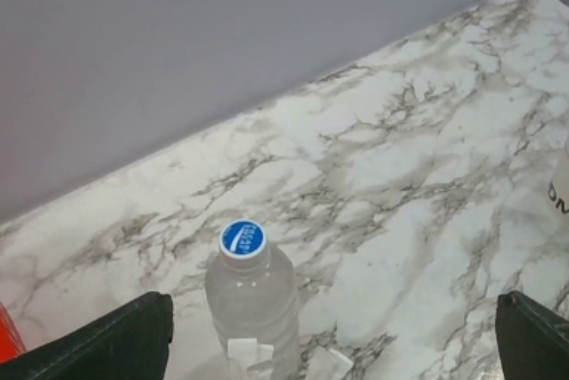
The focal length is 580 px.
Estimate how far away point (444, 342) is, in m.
0.550
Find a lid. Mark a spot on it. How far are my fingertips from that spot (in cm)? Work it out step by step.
Where the fingertips would meet: at (330, 306), depth ≈ 14.9 cm
Lid: at (244, 237), depth ≈ 35.3 cm
Forward = object depth - fingertip depth = 35.3 - 14.9 = 20.4 cm
Right of the fingertips ≈ -6.1 cm
Down from the fingertips ≈ -1.6 cm
Distance = sqrt(forward^2 + right^2 + down^2) = sqrt(20.4^2 + (-6.1)^2 + (-1.6)^2) = 21.4 cm
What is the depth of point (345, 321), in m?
0.555
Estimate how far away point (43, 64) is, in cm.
50.3
